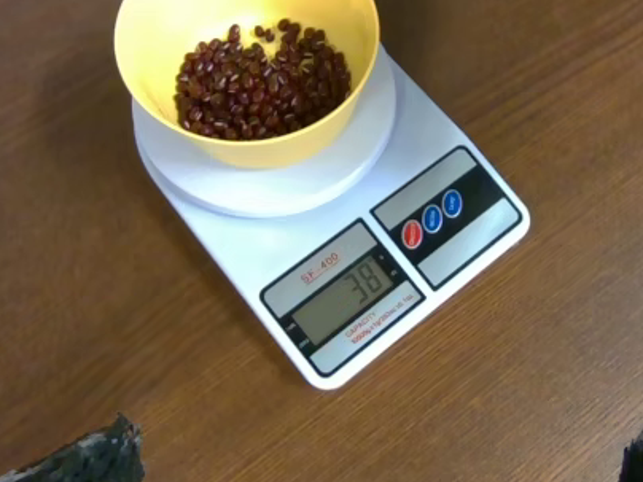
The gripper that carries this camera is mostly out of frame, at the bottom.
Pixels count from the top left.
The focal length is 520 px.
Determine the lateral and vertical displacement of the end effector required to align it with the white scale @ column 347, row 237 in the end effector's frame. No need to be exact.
Left by 22 millimeters, then down by 30 millimeters

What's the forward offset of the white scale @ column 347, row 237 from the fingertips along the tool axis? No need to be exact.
~185 millimeters

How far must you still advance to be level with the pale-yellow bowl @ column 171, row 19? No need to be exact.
~217 millimeters

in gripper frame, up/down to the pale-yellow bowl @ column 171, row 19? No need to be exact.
Up by 75 millimeters

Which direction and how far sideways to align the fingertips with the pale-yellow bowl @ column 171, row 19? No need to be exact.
Left by 109 millimeters

